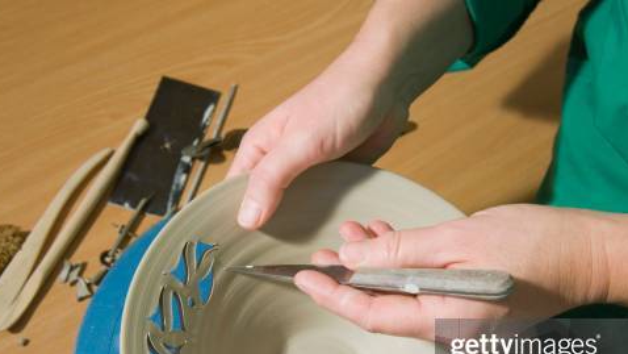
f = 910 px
(1) How wide is the metal scraper where the fingers would close on it?
Solution: The real width of the metal scraper is roughly 4.1 centimeters.
(2) how big is the wooden modeling tool at (72,227) lengthwise
Solution: The true length of the wooden modeling tool at (72,227), not its pixel size, is 18.7 centimeters.
(3) how big is the metal scraper lengthwise
Solution: Measured along its longest side, the metal scraper is about 10.7 centimeters.
(4) The carving tool at (398,280) length?
Solution: A ruler laid along the carving tool at (398,280) would read about 15.4 centimeters.
(5) What is the distance between the camera and the wooden modeling tool at (72,227)?
Solution: The wooden modeling tool at (72,227) sits 67.2 centimeters from the camera.
(6) Estimate the distance between the camera and the carving tool at (398,280).
Solution: In camera coordinates, the carving tool at (398,280) has a depth of 50.8 centimeters.
